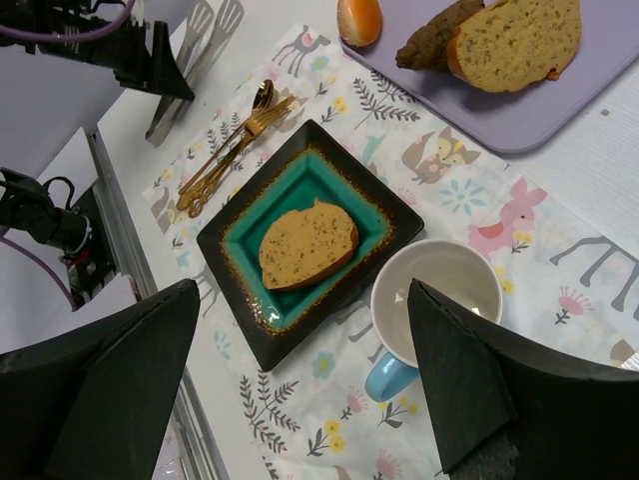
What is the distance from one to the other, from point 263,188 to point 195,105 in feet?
0.867

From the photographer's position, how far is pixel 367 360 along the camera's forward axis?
354 mm

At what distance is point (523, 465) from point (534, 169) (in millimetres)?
320

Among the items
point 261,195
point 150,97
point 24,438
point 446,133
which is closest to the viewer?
point 24,438

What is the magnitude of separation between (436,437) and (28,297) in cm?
81.1

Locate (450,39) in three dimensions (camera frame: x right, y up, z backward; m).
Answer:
(0.118, 0.185, -0.348)

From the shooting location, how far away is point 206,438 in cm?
41.7

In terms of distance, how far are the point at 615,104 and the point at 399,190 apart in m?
0.190

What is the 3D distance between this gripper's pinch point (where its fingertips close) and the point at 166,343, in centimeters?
5.3

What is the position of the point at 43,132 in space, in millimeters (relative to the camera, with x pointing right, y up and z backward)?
(-571, 234, -798)

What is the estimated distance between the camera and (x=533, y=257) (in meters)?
0.314

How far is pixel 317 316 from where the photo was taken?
374 millimetres

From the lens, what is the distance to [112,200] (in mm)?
662

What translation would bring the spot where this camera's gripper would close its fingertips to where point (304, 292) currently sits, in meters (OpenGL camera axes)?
(-0.010, -0.031, -0.253)

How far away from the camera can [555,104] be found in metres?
0.343

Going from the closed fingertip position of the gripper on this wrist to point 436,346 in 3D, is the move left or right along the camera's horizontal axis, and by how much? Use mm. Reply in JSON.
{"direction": "right", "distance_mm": 42}

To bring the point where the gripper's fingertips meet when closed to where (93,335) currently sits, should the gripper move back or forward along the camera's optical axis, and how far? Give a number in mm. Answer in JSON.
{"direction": "back", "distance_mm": 62}

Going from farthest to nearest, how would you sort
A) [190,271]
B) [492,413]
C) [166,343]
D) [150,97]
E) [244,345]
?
[150,97], [190,271], [244,345], [166,343], [492,413]

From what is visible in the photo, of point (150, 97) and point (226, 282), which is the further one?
point (150, 97)

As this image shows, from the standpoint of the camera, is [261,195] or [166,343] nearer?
[166,343]

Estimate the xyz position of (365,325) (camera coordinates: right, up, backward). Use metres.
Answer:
(0.043, -0.074, -0.364)

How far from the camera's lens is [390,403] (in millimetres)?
333

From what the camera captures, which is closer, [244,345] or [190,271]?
[244,345]

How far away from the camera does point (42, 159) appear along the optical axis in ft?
2.728

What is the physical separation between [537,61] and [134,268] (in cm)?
55.9

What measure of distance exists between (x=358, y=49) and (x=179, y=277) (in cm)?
37.1

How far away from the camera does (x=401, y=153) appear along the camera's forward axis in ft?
1.335
